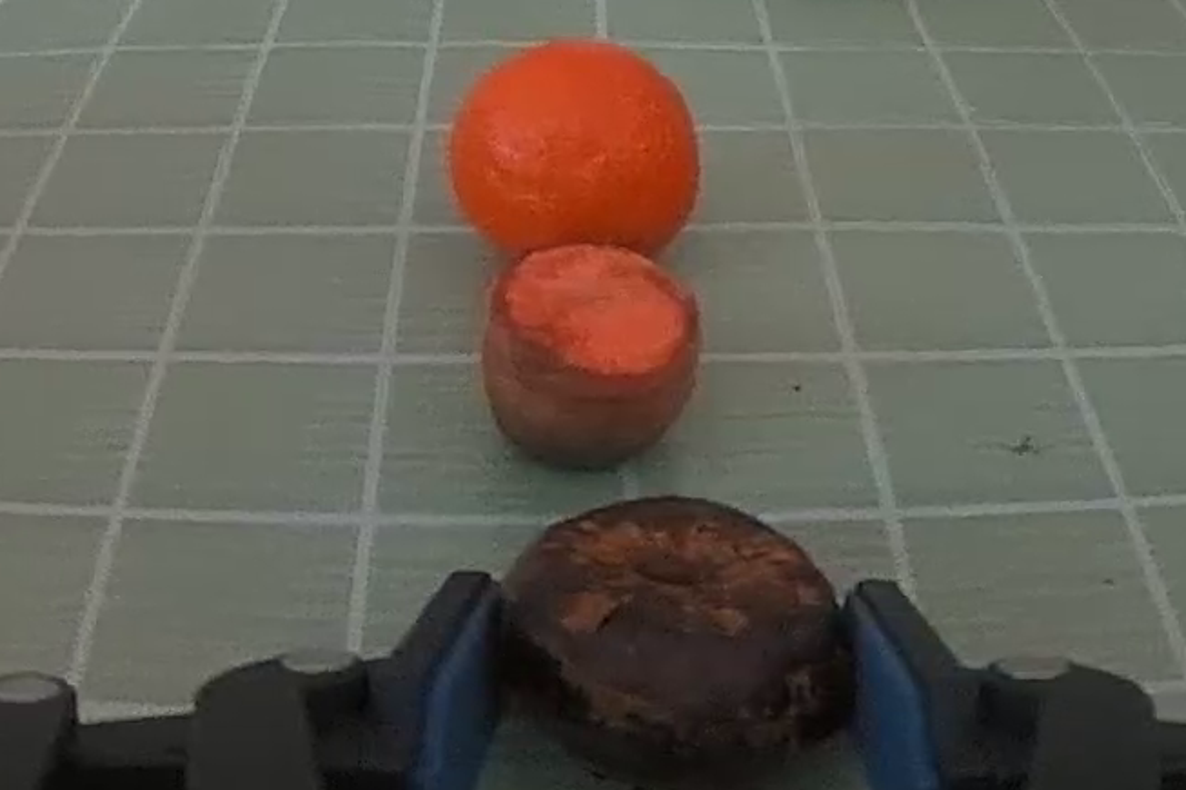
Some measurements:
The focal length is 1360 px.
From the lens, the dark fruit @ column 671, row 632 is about 12.2 centimeters away.
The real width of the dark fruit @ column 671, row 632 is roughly 3.2 centimeters.
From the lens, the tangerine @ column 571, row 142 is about 20.2 centimeters away.
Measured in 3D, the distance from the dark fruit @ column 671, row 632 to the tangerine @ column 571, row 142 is 9.8 centimeters.
